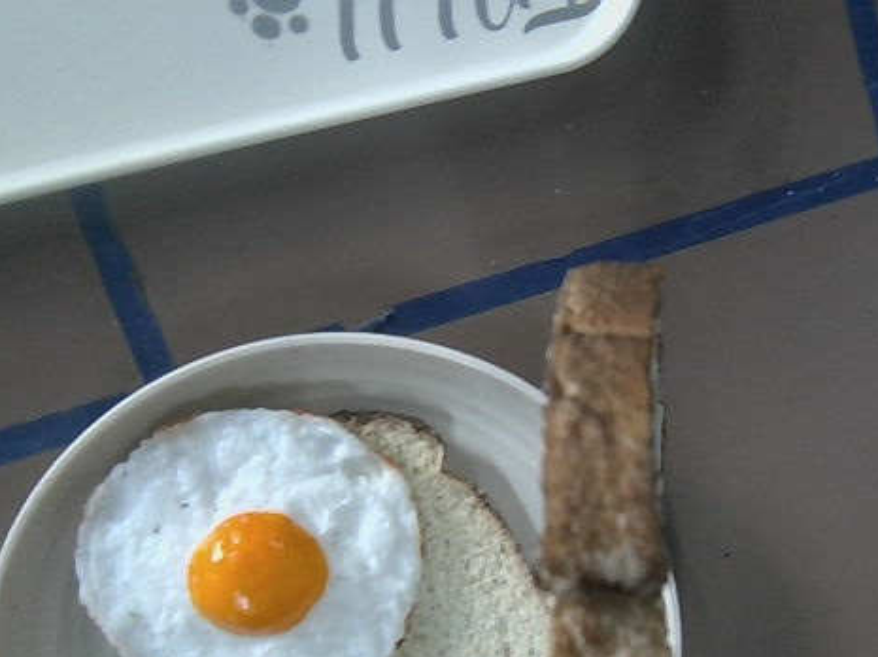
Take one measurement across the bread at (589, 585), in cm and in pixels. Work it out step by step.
Actual size ≈ 1.6 cm
Opposite edges: (542, 587), (665, 583)
Size in the image = √((665 - 542)² + (587 - 583)²) = 123 px
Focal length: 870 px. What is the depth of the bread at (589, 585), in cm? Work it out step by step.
Depth = focal length · actual size / size in the image = 870 · 1.6 / 123 = 11.3 cm
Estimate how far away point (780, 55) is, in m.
0.278
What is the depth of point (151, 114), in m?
0.242
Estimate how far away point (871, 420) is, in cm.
30.4
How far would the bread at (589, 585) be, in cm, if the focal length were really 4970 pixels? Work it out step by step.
Depth = focal length · actual size / size in the image = 4970 · 1.6 / 123 = 64.7 cm
